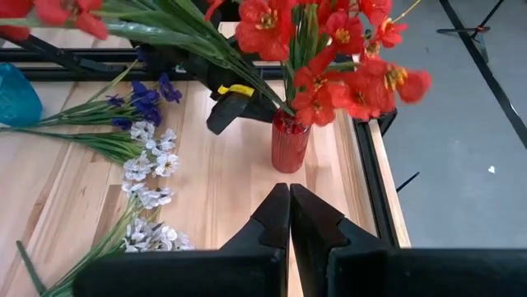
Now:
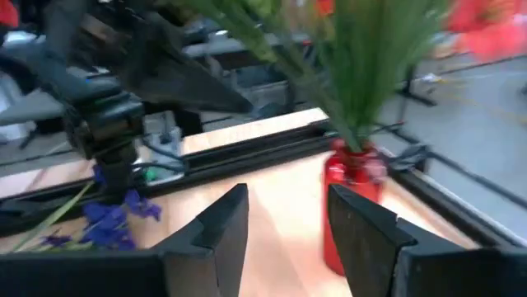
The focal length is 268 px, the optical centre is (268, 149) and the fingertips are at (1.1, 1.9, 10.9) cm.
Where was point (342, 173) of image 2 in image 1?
[282, 126]
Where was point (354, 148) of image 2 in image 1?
[289, 112]
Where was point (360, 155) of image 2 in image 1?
[292, 118]
